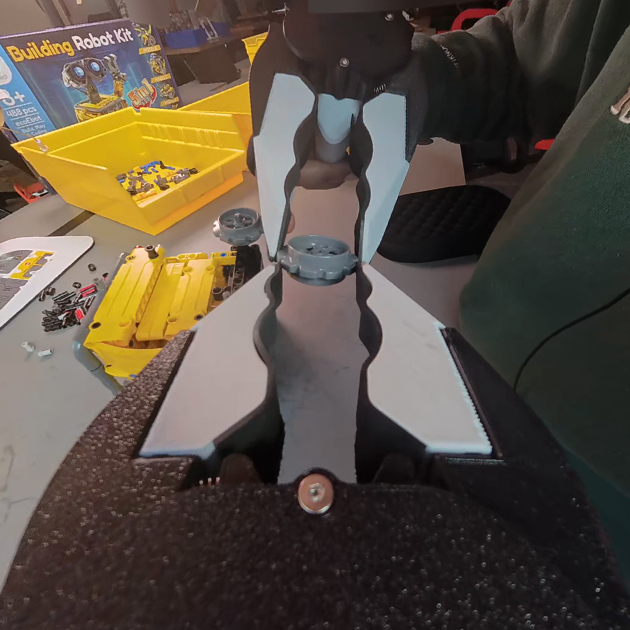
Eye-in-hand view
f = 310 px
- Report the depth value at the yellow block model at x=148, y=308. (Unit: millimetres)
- 208mm
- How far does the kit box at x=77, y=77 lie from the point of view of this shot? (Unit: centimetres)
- 53.5cm
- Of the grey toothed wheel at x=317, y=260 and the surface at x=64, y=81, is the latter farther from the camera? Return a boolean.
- true
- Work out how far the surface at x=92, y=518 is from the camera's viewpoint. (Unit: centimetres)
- 5.5cm
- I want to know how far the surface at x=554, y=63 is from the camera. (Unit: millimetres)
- 260mm
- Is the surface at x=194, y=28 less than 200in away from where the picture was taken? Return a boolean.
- true
